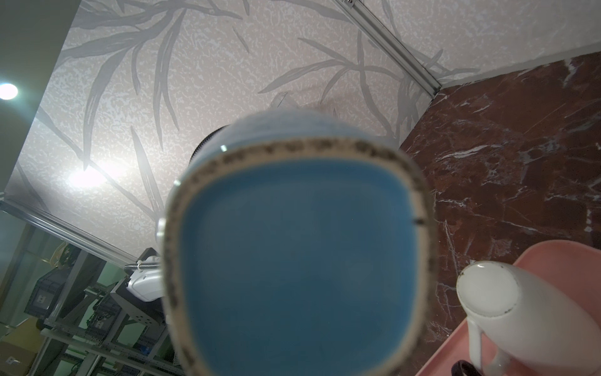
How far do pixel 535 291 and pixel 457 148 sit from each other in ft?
1.164

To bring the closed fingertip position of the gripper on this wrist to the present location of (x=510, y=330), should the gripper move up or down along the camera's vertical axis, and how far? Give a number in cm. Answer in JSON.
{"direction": "down", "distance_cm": 6.6}

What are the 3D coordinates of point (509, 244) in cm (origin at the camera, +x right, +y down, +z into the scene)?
(30.7, 7.2, 29.8)

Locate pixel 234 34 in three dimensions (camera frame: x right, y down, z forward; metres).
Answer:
(-0.169, -0.421, 0.613)

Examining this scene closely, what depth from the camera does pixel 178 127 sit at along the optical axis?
65.7 cm

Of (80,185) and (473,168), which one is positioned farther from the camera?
(80,185)

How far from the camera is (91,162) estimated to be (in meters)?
0.655

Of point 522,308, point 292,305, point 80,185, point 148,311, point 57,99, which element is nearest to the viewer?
point 292,305

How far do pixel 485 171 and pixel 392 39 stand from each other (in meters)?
0.466

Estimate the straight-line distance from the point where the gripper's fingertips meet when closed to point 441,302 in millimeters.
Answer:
357

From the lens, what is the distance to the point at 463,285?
0.225 m

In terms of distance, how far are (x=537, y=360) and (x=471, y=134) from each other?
393 millimetres

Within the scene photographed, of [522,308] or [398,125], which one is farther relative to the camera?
[398,125]

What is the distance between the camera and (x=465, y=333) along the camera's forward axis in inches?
11.21

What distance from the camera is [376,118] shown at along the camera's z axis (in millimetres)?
711

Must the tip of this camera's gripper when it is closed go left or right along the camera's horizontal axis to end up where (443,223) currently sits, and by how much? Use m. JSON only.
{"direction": "right", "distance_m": 0.286}

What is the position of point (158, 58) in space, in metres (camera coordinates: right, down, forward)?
(-0.384, -0.353, 0.607)

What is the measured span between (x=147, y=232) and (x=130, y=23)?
1.926ft

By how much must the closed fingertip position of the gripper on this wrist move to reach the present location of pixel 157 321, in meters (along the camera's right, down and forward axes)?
(-0.251, 0.181, 0.302)

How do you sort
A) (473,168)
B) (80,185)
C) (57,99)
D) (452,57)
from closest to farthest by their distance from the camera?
1. (473,168)
2. (452,57)
3. (57,99)
4. (80,185)

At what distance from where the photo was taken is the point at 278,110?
67.3 cm

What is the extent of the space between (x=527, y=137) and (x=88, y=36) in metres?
1.020

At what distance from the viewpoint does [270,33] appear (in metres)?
0.621

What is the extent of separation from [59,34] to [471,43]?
1045 millimetres

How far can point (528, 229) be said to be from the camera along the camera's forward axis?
289 mm

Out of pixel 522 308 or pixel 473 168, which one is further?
pixel 473 168

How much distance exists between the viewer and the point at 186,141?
66.9 centimetres
